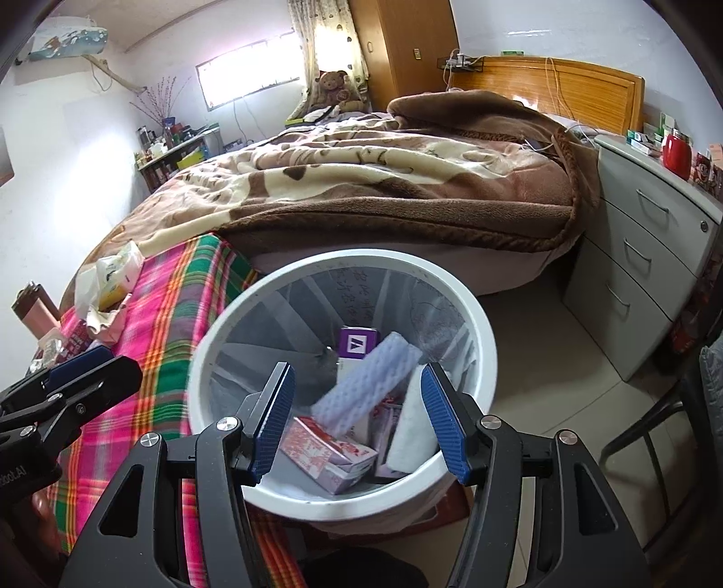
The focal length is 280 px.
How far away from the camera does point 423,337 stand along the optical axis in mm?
270

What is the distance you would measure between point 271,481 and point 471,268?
1.644 feet

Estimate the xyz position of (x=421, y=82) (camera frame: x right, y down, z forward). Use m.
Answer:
(0.459, -1.487, 1.434)

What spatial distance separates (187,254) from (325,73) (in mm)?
2376

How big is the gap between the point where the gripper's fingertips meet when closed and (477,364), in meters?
0.091

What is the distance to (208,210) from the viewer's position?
671 millimetres

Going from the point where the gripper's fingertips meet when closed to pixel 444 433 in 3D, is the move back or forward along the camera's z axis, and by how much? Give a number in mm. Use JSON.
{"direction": "back", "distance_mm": 44}

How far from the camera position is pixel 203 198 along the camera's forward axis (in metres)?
0.810

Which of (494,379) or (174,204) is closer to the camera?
(494,379)

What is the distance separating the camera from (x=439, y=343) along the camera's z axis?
0.812 feet

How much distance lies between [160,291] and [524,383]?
832 millimetres

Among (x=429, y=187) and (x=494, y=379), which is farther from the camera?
(x=429, y=187)

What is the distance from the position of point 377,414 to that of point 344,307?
127mm

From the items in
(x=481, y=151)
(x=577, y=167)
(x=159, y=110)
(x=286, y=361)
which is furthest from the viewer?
(x=159, y=110)

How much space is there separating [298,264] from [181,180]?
4.561ft

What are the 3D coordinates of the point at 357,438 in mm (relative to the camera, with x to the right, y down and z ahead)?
(3, 131, 242)

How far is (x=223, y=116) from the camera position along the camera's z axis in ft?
6.497

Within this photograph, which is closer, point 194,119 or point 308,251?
point 308,251

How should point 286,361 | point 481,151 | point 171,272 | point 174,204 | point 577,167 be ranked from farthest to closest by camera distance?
point 174,204 > point 481,151 > point 577,167 > point 171,272 > point 286,361

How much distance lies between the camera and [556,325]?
0.730 metres

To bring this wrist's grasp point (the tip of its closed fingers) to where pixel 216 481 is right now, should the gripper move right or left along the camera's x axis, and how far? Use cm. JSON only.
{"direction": "left", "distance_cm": 3.5}

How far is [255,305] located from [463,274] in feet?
1.368

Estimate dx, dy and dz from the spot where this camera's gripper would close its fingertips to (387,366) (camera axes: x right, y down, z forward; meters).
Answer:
(0.027, 0.019, 0.103)

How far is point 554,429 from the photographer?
20.36 inches

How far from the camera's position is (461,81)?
1.270m

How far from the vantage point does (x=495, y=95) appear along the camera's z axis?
0.656 meters

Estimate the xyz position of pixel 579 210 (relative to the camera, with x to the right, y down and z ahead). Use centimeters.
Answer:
(47.4, -18.9, 42.1)
